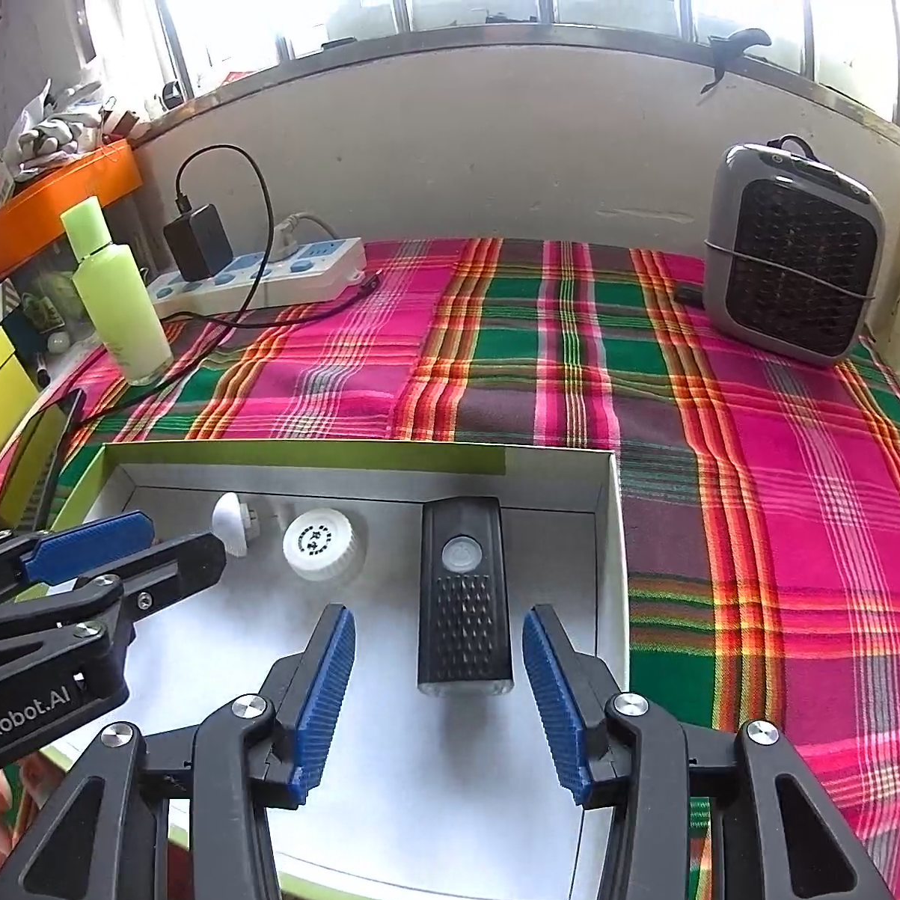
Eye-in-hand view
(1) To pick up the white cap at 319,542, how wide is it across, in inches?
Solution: Approximately 1.0 in
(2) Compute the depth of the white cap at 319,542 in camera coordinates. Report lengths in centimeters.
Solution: Approximately 15.9 cm
